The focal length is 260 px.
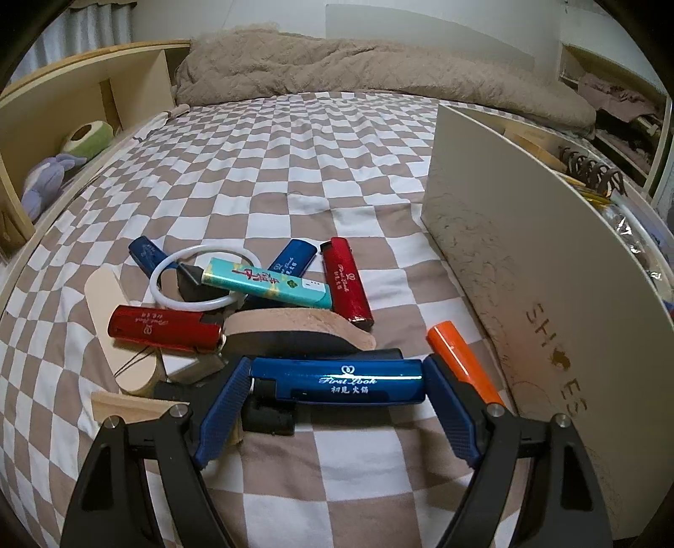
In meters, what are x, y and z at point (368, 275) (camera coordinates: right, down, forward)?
(0.024, -0.010, 0.185)

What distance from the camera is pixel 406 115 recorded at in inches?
18.76

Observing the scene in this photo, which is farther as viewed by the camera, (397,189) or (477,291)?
(397,189)

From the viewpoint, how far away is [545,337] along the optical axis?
0.324 ft

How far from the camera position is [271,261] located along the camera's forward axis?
0.632 feet

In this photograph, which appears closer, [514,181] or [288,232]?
[514,181]

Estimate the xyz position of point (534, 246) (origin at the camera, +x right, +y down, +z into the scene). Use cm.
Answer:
(10.2, -2.2, 10.1)

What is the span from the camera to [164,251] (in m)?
0.189

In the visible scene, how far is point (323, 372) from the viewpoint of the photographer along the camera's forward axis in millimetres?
109

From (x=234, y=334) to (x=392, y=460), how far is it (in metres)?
0.102

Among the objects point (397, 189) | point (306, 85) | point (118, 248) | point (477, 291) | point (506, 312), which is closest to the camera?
point (506, 312)

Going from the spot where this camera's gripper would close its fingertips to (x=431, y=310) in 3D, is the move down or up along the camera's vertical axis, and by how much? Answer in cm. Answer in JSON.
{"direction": "up", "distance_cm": 2.1}

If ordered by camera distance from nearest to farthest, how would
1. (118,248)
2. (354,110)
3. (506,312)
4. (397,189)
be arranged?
(506,312), (118,248), (397,189), (354,110)

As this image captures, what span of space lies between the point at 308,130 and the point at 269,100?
1.156 feet

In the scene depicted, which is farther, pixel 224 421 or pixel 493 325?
pixel 493 325

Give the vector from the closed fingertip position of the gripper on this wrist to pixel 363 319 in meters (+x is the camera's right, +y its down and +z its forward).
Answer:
(0.017, -0.017, 0.021)

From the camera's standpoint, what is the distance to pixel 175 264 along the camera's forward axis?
174mm

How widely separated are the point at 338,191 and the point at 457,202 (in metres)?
0.136

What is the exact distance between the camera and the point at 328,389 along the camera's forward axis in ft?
0.347

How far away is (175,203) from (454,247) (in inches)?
11.34

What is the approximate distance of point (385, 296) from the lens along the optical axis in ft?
0.567

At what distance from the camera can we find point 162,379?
11.5 centimetres

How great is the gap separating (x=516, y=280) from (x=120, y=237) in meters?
0.343

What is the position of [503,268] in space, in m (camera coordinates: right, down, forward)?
(0.101, -0.013, 0.131)

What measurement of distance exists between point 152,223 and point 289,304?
0.632 ft

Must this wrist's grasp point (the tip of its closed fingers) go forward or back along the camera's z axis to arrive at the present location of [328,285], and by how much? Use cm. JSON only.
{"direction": "forward", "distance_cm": 4.2}

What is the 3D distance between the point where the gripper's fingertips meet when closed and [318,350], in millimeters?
9
